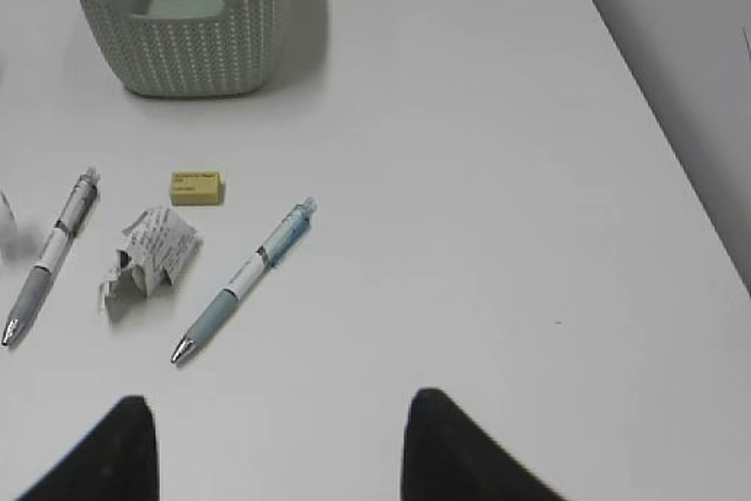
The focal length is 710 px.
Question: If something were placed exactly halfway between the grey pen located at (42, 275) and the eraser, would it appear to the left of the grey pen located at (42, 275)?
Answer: no

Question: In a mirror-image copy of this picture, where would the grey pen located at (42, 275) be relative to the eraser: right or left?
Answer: right

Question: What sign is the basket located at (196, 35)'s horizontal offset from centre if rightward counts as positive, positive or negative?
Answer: negative

